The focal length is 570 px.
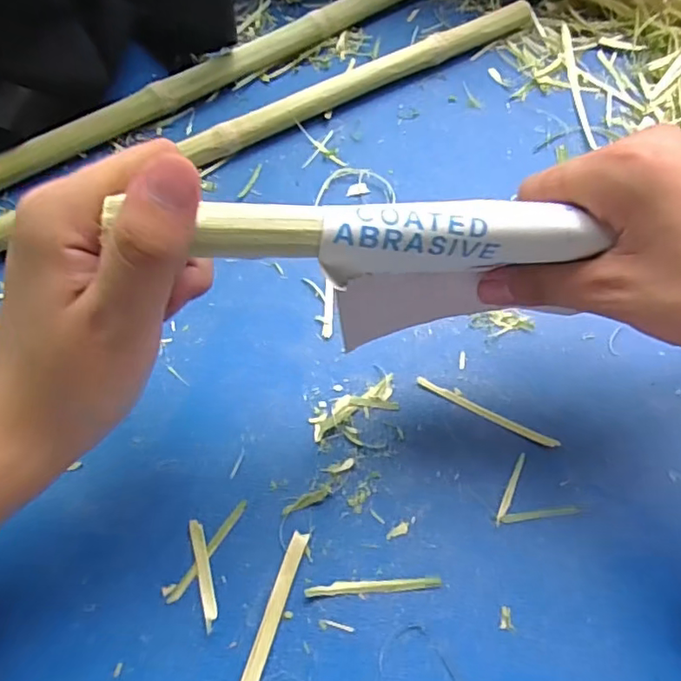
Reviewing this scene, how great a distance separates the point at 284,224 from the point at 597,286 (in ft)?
0.424

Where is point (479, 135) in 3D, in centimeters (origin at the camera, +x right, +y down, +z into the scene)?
(10.3, -15.3, 42.3)

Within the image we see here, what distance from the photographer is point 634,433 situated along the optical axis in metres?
0.307

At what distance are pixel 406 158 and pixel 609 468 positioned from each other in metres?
0.247

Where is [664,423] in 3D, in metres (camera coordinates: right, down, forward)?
(0.176, 0.045, 0.310)

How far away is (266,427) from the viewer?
30.8 cm

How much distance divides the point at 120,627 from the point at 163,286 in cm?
16.8

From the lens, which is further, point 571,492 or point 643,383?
point 643,383

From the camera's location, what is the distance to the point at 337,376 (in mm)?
323

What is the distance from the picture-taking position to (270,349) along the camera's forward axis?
332 mm

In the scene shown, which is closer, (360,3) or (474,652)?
(474,652)

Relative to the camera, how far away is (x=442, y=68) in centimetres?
45.9

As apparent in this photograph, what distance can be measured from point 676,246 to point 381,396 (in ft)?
0.529

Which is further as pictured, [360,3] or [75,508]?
[360,3]

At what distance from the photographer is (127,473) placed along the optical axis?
293 mm

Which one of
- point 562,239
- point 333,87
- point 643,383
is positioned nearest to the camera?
point 562,239

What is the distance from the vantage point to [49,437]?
0.204 meters

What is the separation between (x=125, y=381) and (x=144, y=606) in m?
0.121

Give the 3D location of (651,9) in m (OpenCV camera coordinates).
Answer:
(0.248, -0.265, 0.455)

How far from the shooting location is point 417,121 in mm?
431

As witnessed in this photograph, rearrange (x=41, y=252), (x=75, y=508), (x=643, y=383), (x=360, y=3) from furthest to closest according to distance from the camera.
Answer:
1. (x=360, y=3)
2. (x=643, y=383)
3. (x=75, y=508)
4. (x=41, y=252)

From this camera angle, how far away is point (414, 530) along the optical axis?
28.0 centimetres

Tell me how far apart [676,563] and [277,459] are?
0.656 feet
